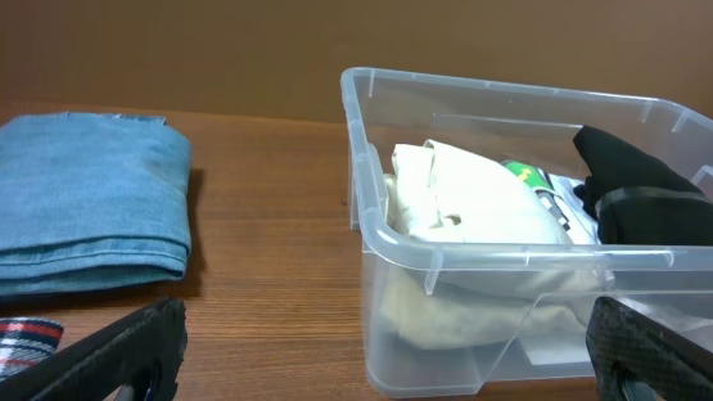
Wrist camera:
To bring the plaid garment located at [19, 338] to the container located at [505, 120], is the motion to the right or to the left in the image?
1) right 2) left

1

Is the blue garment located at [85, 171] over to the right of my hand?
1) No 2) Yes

1

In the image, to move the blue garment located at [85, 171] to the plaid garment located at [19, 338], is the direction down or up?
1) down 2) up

1

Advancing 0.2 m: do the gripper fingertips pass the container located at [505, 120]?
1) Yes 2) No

2

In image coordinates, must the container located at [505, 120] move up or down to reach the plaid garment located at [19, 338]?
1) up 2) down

2

